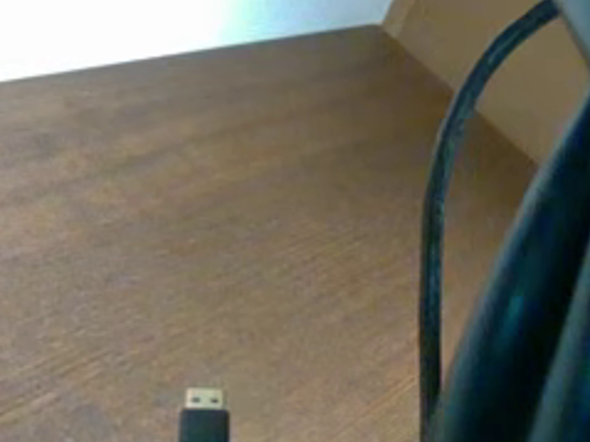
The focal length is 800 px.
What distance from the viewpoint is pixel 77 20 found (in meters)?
0.632

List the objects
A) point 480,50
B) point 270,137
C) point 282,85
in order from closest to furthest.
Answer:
point 270,137 → point 282,85 → point 480,50

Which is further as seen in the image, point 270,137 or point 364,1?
point 364,1

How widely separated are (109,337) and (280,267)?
5.45 inches

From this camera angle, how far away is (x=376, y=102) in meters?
0.800

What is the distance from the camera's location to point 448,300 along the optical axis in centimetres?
61.9

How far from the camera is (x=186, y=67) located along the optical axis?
72.3 cm

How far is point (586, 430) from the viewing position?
5.7 cm

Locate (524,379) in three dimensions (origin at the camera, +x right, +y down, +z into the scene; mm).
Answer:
(19, 13, 63)

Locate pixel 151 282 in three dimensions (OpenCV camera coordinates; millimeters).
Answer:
(-88, 40, 532)

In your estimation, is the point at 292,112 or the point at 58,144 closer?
the point at 58,144

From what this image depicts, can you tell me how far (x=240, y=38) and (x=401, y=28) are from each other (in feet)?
0.764

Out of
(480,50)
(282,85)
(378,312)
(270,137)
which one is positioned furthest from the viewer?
(480,50)

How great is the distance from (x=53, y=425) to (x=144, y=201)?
191 millimetres

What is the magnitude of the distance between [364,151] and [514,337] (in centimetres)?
67.2

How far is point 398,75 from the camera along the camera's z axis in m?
0.862

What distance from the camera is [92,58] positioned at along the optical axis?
0.667 m

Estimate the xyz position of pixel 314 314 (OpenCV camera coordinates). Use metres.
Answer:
(0.015, 0.065, 0.560)

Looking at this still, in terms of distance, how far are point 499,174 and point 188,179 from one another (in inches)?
13.01

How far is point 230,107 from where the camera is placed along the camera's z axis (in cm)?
70.4

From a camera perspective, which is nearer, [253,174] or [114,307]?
[114,307]

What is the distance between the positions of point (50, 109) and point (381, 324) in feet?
0.925

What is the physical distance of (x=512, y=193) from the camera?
2.541ft
